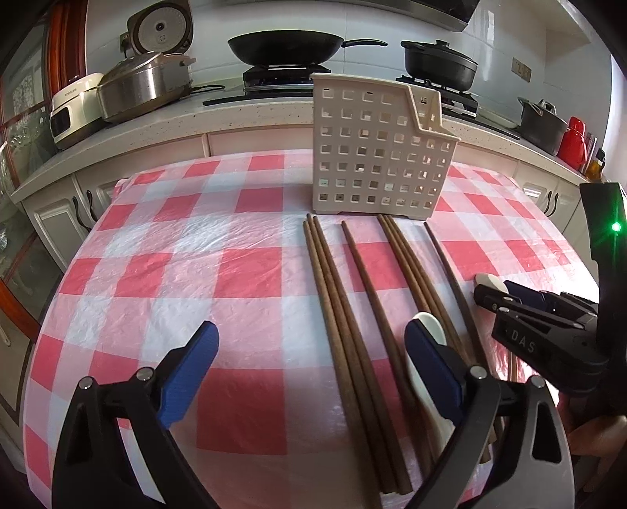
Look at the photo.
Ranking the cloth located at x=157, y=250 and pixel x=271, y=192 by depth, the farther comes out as pixel x=271, y=192.
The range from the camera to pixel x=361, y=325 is 17 centimeters.
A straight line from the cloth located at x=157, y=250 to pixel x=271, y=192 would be 16 centimeters long.
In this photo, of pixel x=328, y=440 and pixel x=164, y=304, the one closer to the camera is pixel x=328, y=440.
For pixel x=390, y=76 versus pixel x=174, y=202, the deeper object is pixel x=390, y=76.
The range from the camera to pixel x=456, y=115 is 44 centimeters.
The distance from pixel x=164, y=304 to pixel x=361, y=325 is 16 centimeters.
